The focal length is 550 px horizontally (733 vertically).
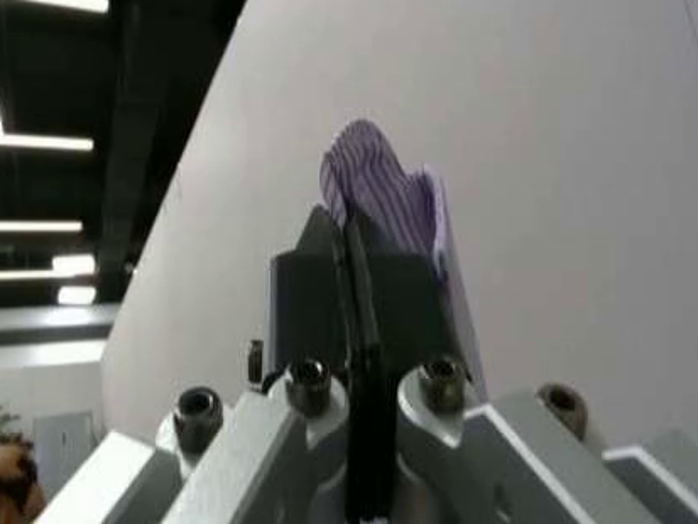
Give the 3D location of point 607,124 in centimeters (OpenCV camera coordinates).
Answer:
(29.6, -12.0, 67.0)

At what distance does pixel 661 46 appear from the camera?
2.023ft

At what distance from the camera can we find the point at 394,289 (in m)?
0.12

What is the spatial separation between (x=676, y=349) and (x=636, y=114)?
0.638ft

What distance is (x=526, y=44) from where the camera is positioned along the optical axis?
2.513 ft

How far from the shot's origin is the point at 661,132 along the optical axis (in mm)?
618

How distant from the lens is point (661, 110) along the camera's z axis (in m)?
0.62

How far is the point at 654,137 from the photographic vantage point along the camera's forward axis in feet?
2.05

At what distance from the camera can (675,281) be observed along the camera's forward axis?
1.999ft

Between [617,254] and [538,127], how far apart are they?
6.48 inches

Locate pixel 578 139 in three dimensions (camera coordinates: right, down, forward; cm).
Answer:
(27.7, -11.2, 70.2)

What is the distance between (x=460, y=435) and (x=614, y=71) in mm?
666

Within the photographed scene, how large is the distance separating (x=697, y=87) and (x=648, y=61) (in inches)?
2.24

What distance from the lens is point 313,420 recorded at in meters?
0.09

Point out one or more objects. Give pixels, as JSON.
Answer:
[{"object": "fabric", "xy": [384, 183]}]
